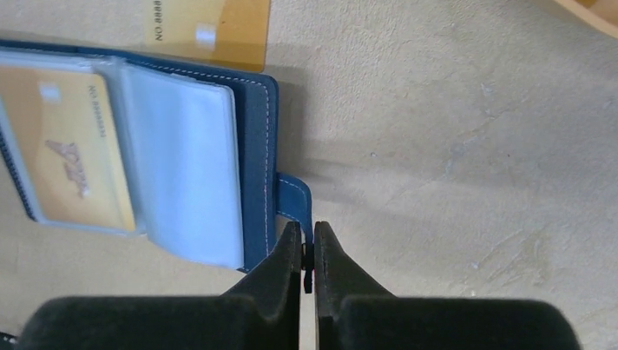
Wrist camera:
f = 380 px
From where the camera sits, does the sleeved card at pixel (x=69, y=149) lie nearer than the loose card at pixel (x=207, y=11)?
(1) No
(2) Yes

1

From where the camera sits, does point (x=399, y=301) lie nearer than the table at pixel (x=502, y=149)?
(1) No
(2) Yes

2

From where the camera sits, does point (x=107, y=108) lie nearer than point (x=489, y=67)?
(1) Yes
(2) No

2

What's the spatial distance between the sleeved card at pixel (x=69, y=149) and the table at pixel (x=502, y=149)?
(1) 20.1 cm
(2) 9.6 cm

1

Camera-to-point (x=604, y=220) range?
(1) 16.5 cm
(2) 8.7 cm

1

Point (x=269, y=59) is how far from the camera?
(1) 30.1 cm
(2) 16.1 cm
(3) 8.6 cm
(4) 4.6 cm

2

